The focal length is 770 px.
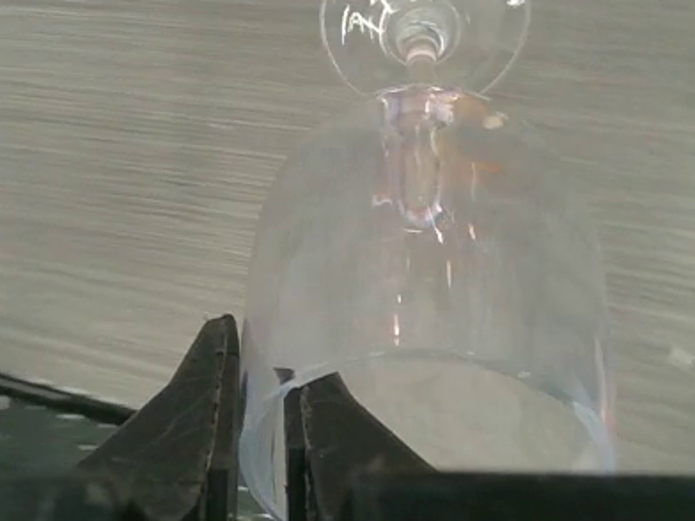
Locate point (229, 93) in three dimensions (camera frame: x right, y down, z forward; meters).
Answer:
(-0.063, -0.088, 0.398)

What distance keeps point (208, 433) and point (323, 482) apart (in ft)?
0.069

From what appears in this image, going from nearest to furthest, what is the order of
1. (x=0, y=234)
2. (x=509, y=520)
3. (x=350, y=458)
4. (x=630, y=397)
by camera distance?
(x=509, y=520)
(x=350, y=458)
(x=630, y=397)
(x=0, y=234)

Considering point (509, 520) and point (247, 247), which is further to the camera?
point (247, 247)

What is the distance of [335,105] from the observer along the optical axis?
15.18 inches

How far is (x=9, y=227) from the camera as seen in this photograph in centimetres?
44.9

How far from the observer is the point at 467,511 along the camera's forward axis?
34mm

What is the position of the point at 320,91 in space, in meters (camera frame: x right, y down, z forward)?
(-0.015, -0.085, 0.386)

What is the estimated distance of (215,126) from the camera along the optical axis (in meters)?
0.404

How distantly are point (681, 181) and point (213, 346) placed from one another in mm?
288

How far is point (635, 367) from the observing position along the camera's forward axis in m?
0.374

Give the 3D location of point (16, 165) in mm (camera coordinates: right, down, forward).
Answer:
(-197, -56, 440)

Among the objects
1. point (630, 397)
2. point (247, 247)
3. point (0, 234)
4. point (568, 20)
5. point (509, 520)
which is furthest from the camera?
point (0, 234)

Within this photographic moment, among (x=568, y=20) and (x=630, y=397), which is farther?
(x=630, y=397)

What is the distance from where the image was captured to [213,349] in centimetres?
12.4

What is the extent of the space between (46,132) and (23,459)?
0.212 m

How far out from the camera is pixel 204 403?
0.325ft

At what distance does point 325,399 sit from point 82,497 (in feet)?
0.232

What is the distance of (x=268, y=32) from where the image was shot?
1.270ft

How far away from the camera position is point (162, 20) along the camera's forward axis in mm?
400

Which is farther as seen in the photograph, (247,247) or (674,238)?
(247,247)

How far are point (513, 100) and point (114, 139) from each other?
0.215 metres

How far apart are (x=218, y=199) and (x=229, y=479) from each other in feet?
1.134
